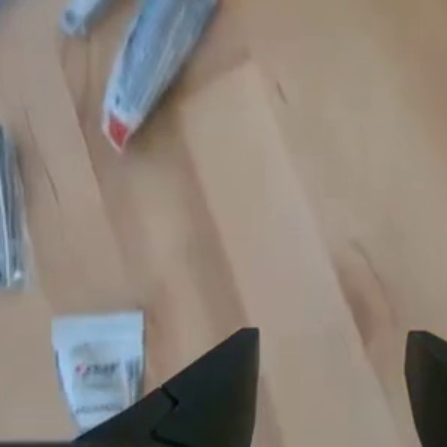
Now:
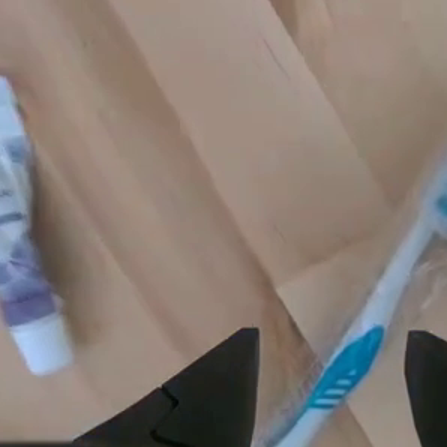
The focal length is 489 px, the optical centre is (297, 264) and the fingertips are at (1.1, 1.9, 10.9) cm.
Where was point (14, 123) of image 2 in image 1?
[138, 344]
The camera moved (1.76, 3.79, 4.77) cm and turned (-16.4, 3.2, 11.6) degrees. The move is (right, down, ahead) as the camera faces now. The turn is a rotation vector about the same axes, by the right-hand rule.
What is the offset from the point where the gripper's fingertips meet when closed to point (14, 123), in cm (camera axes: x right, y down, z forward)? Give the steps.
Same point in image 1: (138, 344)
Lens distortion: small
With the camera's turn undone = (138, 344) rotated by (16.4, -3.2, -11.6) degrees = (115, 238)
Disparity in y = 238 - 123 = 115 px
Pixels from centre = 238 - 264 = -26 px
Depth = (focal length * move down - pixels from centre * move ahead) / disparity = (489 * 3.79 - (-26) * 4.77) / 115 = (1853.31 - (-124.02)) / 115 = 1977.33 / 115 = 17.2 cm
Right of the camera = (x - centre x) * depth / focal length = (14 - 297) * 17.2 / 489 = -10.0 cm
Down from the camera = (y - centre y) * depth / focal length = (123 - 264) * 17.2 / 489 = -5.0 cm
From the fingertips = (right, down, depth) - fingertips = (-10.0, -5.0, 17.2) - (1.1, 1.9, 10.9) = (-11.1, -6.9, 6.3) cm
Would the fingertips close on that exact spot? no
